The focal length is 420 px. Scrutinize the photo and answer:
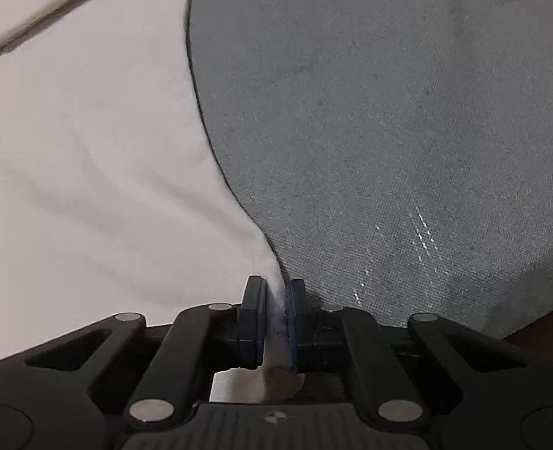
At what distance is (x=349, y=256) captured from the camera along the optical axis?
0.183 m

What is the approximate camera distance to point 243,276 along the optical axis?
187mm

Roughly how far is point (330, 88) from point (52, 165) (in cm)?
17.6

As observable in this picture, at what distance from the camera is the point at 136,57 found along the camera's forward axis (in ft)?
0.847

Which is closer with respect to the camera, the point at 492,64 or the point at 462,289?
the point at 462,289

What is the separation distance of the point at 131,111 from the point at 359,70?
0.138m

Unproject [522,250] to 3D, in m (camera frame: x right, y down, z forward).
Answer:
(0.110, 0.014, 0.167)

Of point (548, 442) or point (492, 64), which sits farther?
point (492, 64)

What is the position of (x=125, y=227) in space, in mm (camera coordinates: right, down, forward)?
(-79, 2, 210)

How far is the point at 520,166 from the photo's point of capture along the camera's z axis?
0.593ft

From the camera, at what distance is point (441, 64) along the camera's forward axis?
0.211m

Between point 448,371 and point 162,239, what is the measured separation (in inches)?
6.35

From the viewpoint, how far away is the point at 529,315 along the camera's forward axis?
15.7 centimetres

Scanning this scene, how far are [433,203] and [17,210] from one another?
0.240 metres

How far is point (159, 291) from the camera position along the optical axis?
0.194 metres

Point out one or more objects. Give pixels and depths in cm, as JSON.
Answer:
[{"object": "grey cloth", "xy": [451, 92], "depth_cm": 20.3}]

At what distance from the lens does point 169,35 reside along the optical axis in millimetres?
260
